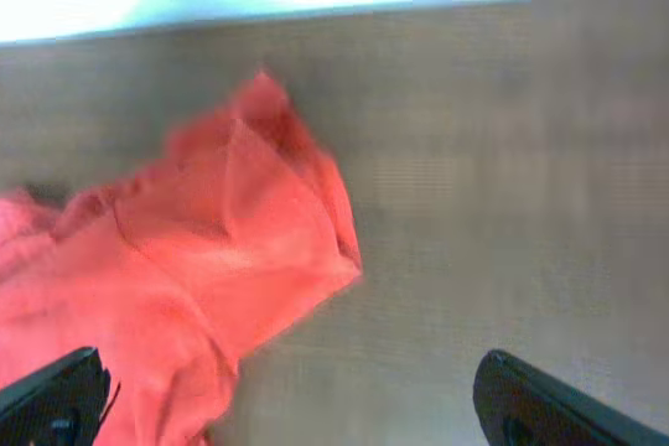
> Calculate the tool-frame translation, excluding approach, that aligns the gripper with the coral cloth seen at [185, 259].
6.5 cm to the left, 5.3 cm down
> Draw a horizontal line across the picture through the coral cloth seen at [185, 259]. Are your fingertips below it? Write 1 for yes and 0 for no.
1
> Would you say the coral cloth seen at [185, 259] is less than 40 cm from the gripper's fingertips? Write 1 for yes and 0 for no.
1
